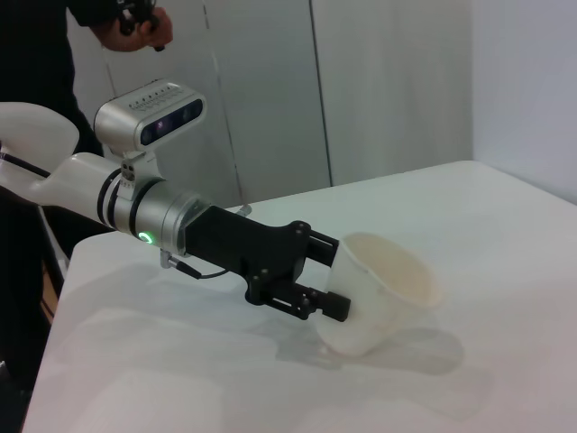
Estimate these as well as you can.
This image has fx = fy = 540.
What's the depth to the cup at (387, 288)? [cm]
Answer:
37.9 cm.
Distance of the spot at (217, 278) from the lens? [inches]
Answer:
23.2 in, roughly.
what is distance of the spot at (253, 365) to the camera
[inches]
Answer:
It's about 17.5 in away.
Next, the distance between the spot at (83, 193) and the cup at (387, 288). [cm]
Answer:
It's about 26.0 cm.
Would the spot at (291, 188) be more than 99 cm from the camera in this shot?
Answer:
yes
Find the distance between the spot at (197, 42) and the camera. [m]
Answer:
Roughly 1.779 m.
